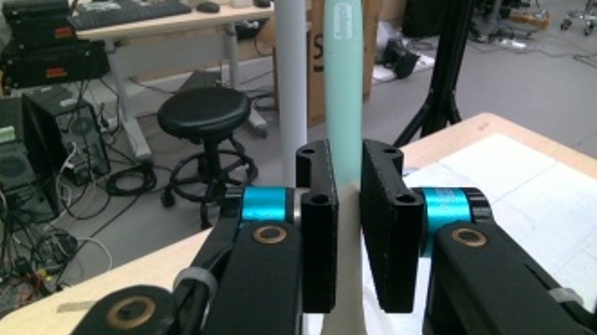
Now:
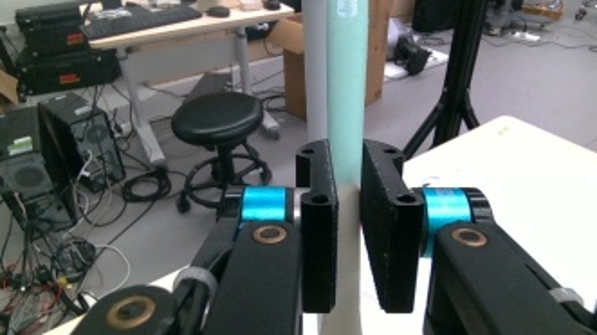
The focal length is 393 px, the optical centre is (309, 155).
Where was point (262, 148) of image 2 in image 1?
[249, 145]
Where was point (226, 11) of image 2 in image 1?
[216, 7]
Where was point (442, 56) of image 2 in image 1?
[430, 61]
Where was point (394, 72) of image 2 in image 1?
[382, 75]
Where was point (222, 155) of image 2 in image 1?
[208, 150]
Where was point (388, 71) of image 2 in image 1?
[377, 73]
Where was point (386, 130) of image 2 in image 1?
[374, 130]
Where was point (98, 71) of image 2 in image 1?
[86, 65]
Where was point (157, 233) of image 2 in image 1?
[141, 226]
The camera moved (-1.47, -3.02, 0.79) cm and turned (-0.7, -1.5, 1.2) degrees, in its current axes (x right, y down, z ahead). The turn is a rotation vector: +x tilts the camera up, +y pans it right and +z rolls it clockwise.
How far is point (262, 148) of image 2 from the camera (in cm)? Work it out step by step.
In image 1: (249, 145)
Lens distortion: small
Without the rotation = (249, 145) rotated by (0.7, 1.5, -1.2) degrees = (259, 141)
Disparity in y = 141 - 148 = -7 px, too small to triangulate
Depth ≈ 195.3 cm
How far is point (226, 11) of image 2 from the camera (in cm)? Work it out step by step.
In image 1: (216, 7)
Lens distortion: small
Without the rotation = (216, 7) rotated by (0.7, 1.5, -1.2) degrees = (223, 4)
Disparity in y = 4 - 11 = -7 px, too small to triangulate
Depth ≈ 160.2 cm
